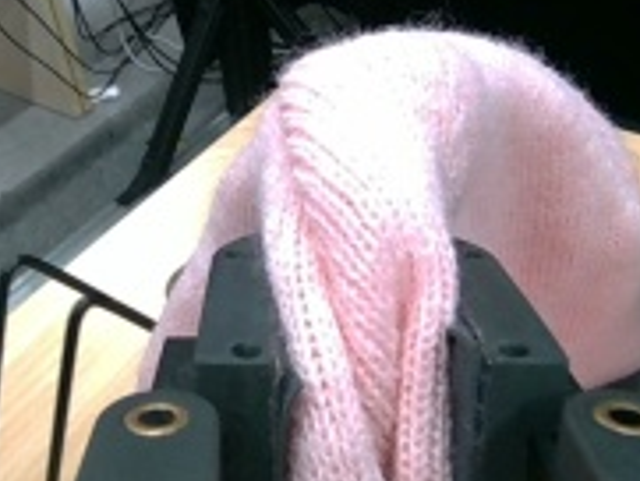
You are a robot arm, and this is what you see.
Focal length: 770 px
The 3D distance between the surface at [242, 316] and the pink hat at [369, 344] comes to 1.5 centimetres.
Measured from the camera, the surface at [599, 79] is 136.3 centimetres away.
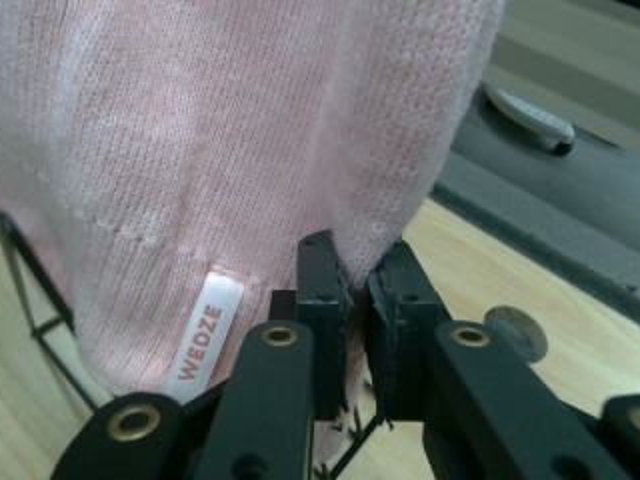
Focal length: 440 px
The 3D distance between the white WEDZE label at [209, 339] and the surface at [459, 157] comes to 150.8 centimetres.
Measured from the camera, the white WEDZE label at [209, 339] is 14.2 centimetres away.
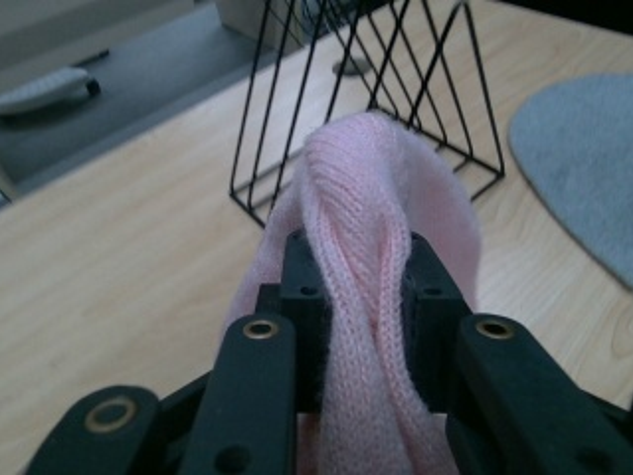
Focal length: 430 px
The 3D distance between the pink knit hat at [364, 238] and the surface at [359, 303] comes to 1.5 centimetres.
Measured from the camera, the grey knit hat at [612, 169] is 36.8 centimetres away.
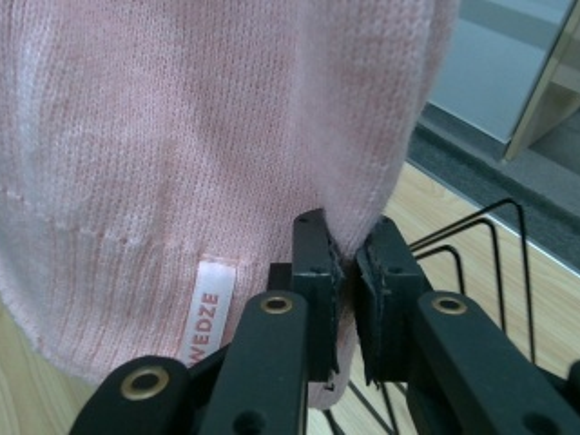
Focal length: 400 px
The 3D distance between the surface at [229, 252] and the beanie at [151, 136] comes to 4.5 centimetres.
Measured from the camera, the beanie at [151, 136] is 12.0 centimetres away.
